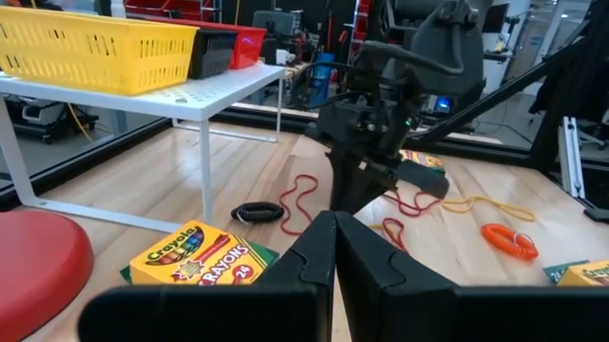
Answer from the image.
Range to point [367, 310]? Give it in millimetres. 68
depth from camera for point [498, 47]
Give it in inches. 130.0
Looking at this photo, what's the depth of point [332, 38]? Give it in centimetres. 349.4
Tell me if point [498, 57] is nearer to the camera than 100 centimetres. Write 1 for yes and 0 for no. 0
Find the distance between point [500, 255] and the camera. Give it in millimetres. 340
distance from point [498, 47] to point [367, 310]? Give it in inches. 160.4
